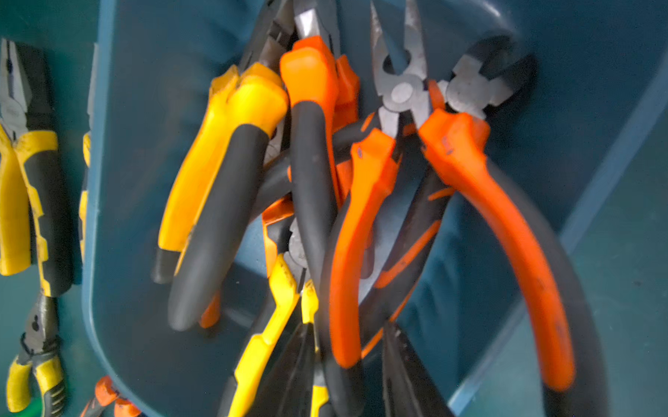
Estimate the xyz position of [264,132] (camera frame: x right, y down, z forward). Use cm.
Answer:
(-2.8, -2.9, 10.1)

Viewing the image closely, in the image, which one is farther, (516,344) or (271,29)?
(516,344)

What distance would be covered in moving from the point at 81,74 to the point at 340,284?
23.5 centimetres

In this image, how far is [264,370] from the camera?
12.0 cm

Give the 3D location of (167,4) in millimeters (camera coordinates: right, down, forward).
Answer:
(-63, -73, 95)

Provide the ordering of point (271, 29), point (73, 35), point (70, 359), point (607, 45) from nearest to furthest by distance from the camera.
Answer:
point (607, 45), point (271, 29), point (73, 35), point (70, 359)

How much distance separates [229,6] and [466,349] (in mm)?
172

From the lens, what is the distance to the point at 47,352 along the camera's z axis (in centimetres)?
24.4

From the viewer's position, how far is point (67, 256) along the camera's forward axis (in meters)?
0.210

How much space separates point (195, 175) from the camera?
122 millimetres

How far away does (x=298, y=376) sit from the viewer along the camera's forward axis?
7.8cm

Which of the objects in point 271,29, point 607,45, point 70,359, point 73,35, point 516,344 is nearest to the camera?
point 607,45

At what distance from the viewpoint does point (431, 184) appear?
9.4 centimetres

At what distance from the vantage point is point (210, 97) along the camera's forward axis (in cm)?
11.5

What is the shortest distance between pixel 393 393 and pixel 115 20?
138mm

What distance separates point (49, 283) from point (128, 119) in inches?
7.70

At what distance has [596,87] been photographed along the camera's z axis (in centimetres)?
7.2

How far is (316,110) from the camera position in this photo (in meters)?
0.093

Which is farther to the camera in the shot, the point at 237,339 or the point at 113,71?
the point at 237,339

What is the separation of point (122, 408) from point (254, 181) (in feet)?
0.831

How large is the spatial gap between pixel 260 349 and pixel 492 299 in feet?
0.325

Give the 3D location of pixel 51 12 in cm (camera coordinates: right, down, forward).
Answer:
(-19.5, -12.6, 17.4)

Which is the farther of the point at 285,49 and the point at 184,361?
the point at 184,361
